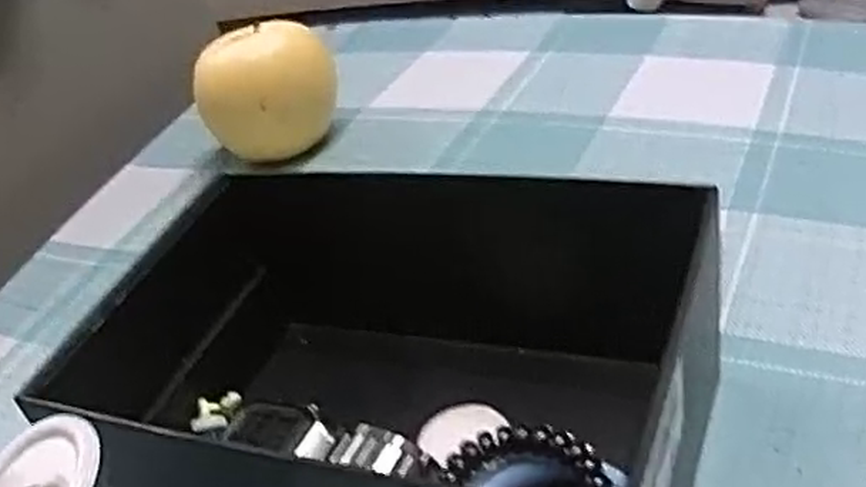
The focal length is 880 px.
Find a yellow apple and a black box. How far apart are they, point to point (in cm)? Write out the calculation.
Yellow apple: at (261, 80), depth ≈ 41.2 cm
Black box: at (365, 298), depth ≈ 31.5 cm
Difference across the image ≈ 12.9 cm
Depth difference = 41.2 − 31.5 = 9.7 cm
Total distance = √(difference across the image² + depth difference²) = √(12.9² + 9.7²) = 16.1 cm
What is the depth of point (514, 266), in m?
0.28
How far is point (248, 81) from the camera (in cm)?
41.3
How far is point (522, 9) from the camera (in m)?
1.41
